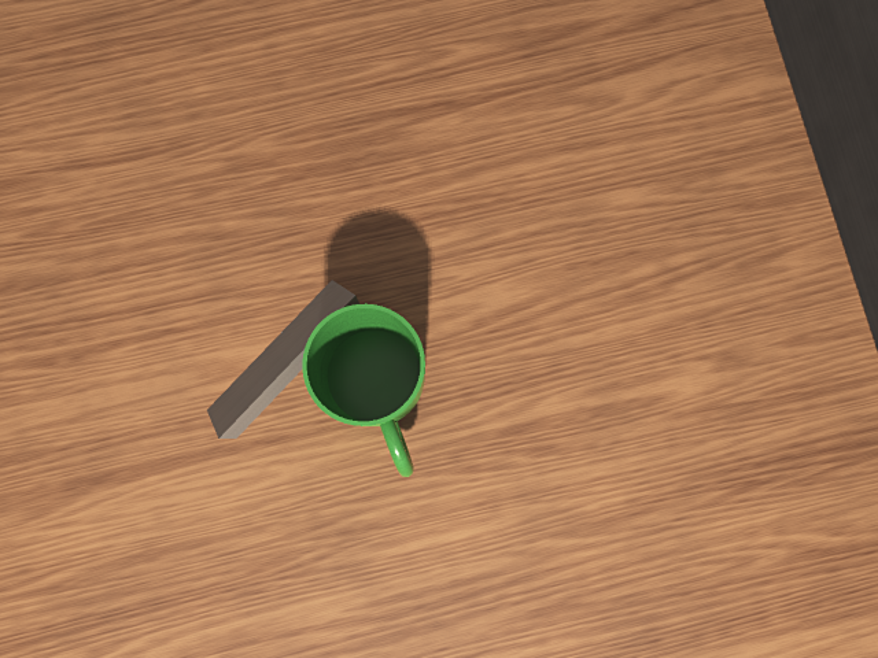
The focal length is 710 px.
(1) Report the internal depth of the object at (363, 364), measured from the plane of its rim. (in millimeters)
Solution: 89 millimeters
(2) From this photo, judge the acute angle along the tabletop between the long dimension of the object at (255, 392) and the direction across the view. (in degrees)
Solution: 48°
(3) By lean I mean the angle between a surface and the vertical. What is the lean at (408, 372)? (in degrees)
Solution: 90°
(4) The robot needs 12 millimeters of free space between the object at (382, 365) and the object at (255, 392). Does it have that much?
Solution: no
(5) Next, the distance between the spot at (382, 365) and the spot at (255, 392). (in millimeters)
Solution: 95 millimeters
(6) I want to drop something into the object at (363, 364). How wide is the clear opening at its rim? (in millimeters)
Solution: 72 millimeters
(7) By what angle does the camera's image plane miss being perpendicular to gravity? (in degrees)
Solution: 8°
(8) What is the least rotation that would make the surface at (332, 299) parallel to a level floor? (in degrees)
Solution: 56°
